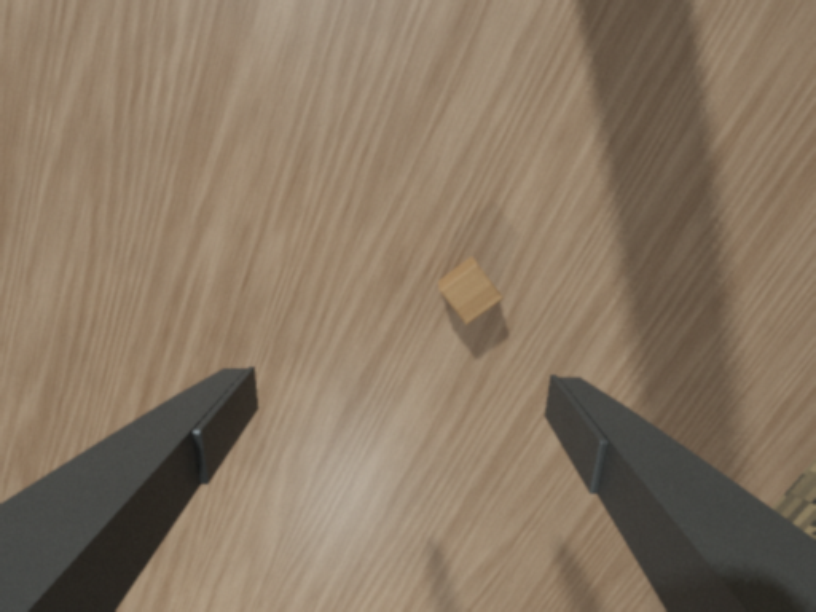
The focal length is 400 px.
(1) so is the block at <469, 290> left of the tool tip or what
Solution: nope
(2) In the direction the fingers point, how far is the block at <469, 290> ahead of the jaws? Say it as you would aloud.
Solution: one hundred twenty-four millimetres
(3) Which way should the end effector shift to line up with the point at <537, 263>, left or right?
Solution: right
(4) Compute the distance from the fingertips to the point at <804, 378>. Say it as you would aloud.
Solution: three hundred fourteen millimetres
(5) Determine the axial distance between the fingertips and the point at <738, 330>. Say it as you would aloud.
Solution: one hundred forty-five millimetres
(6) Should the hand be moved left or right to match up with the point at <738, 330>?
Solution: right
